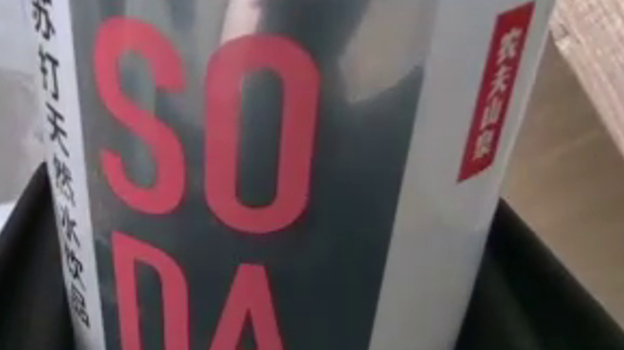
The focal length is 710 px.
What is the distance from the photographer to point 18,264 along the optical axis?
0.097m

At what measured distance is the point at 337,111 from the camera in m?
0.067

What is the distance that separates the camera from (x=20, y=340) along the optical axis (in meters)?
0.088

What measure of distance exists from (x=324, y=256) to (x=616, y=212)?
0.528 feet

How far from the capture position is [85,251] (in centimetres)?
8.4

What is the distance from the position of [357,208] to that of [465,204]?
14 mm

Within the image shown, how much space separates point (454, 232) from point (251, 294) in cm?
2.4

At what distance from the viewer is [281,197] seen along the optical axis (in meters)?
0.073

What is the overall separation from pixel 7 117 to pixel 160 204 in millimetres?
285

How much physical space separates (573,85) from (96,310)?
0.157 meters

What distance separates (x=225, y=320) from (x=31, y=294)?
0.104 ft

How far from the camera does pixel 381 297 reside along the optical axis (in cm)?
8.3

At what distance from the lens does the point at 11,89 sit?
33.5 centimetres

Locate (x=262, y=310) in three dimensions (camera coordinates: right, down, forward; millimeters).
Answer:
(-6, 16, 81)

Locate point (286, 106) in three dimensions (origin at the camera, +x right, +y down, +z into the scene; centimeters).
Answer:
(-0.3, -0.6, 6.6)

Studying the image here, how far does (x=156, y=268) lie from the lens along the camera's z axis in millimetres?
80

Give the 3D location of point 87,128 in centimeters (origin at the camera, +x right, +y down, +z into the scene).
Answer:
(-2.4, -0.5, 7.4)

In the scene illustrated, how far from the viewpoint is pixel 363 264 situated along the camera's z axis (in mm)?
80
